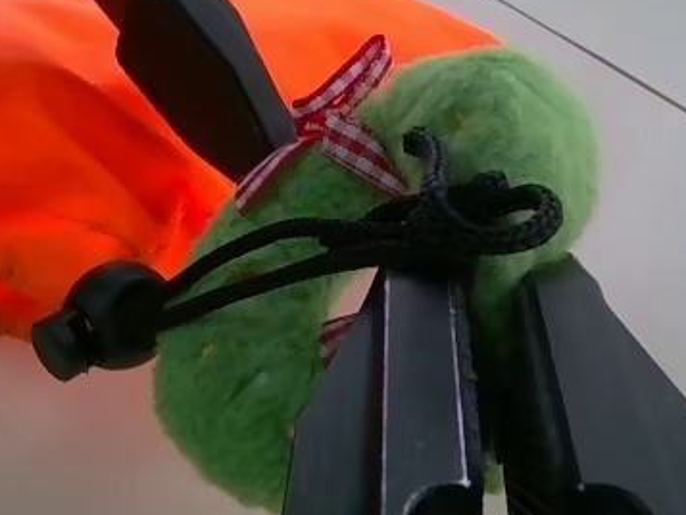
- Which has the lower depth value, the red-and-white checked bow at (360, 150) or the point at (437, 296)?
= point at (437, 296)
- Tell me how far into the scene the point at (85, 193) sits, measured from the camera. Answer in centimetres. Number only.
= 18.4
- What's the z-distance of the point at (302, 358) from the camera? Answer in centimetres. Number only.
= 9.8
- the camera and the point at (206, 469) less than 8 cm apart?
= no
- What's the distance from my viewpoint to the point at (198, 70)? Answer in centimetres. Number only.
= 13.7
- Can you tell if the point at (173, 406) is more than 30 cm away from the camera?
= no
